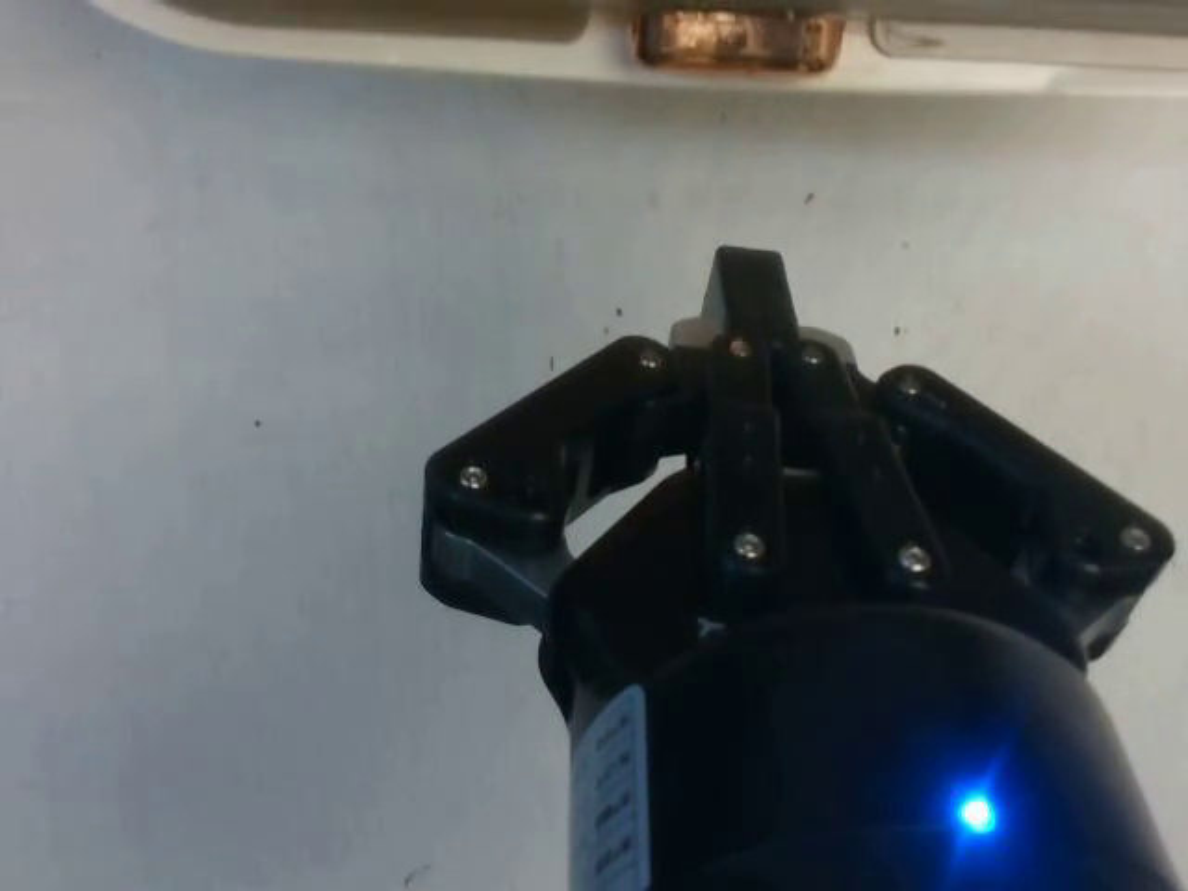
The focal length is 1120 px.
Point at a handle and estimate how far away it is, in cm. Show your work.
Pixel: (739, 38)
Endpoints: (637, 37), (839, 45)
Apparent span = √((839 - 637)² + (45 - 37)²) = 202 px
Physical span ≈ 4.3 cm
Distance from the camera = focal length · physical span / apparent span = 1120 · 4.3 / 202 = 23.8 cm
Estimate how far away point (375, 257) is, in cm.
41.0
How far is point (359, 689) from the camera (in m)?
0.48
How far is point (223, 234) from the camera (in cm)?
40.8
